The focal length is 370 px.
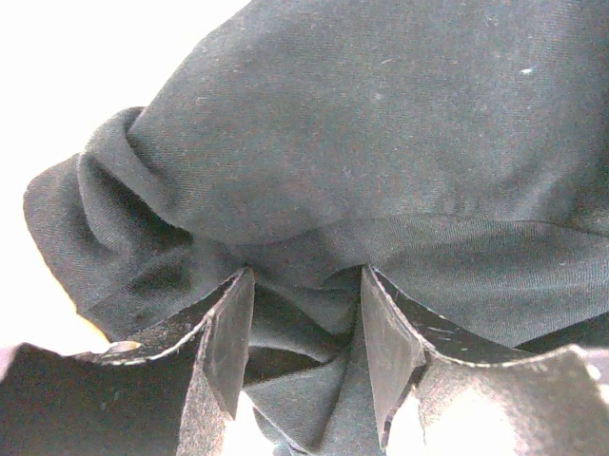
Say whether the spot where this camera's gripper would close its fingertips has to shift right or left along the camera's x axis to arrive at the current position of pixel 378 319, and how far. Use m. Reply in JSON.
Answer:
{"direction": "right", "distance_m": 0.022}

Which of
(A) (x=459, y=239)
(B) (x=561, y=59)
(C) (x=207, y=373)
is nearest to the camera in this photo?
(C) (x=207, y=373)

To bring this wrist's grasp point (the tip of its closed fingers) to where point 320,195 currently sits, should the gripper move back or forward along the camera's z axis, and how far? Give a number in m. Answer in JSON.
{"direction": "back", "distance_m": 0.023}

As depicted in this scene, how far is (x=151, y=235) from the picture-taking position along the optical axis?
0.446ft

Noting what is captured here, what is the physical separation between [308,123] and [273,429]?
150 millimetres

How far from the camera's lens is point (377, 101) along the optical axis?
115 millimetres

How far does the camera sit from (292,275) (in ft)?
0.451

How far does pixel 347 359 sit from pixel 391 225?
59 millimetres

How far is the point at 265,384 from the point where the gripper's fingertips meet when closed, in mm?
49

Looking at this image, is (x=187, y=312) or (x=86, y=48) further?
(x=86, y=48)

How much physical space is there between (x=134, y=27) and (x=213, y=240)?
3.14 inches

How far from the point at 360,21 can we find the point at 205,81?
49 mm

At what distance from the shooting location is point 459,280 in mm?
132

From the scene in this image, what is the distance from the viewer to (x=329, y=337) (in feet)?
0.488

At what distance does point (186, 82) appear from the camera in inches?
4.51

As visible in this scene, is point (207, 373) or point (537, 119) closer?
point (207, 373)

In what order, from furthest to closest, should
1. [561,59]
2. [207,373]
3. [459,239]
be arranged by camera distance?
[459,239]
[561,59]
[207,373]

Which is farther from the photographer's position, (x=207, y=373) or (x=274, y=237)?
(x=274, y=237)

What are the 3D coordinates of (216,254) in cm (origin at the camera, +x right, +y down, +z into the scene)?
(-3.5, 0.9, 14.0)

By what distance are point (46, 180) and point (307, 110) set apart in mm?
102

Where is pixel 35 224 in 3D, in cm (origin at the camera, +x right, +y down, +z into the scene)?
(-9.8, -0.2, 13.2)

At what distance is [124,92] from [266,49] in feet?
0.215

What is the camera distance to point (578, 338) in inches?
5.39

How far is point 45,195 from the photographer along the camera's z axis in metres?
0.135

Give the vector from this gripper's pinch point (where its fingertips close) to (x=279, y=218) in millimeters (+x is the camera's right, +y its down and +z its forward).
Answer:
(-9, -22, -22)

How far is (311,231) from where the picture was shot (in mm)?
132

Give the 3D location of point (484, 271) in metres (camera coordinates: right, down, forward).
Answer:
(0.062, 0.015, 0.131)
